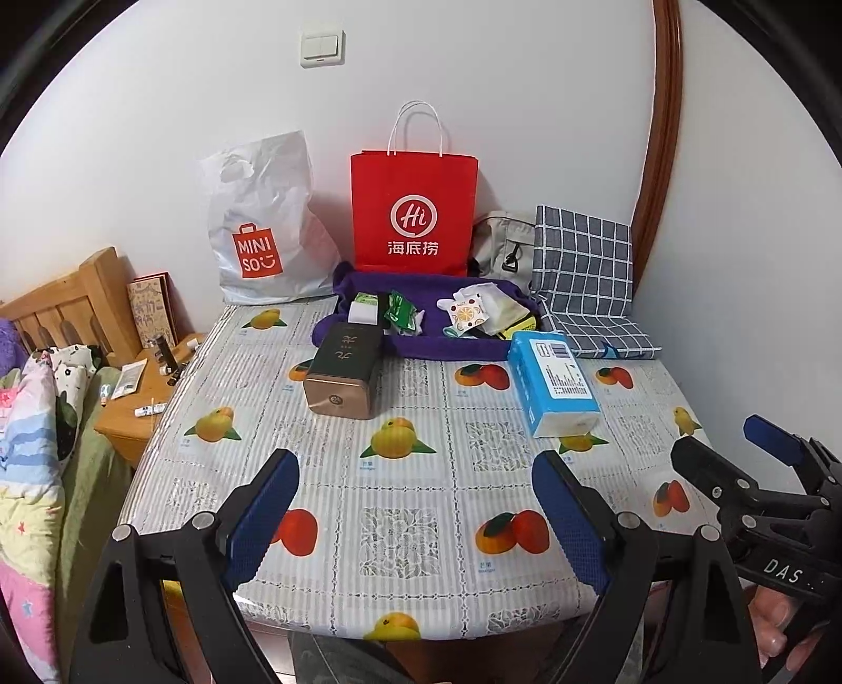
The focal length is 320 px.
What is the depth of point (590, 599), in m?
0.24
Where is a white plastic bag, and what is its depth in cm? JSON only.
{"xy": [263, 227], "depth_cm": 45.7}
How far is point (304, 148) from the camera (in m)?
0.41
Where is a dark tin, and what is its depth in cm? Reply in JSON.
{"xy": [344, 370], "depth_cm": 38.2}
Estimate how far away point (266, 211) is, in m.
0.44
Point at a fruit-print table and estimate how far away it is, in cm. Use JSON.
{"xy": [400, 474], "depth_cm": 35.2}
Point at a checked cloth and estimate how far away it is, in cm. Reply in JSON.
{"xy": [584, 273], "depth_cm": 57.9}
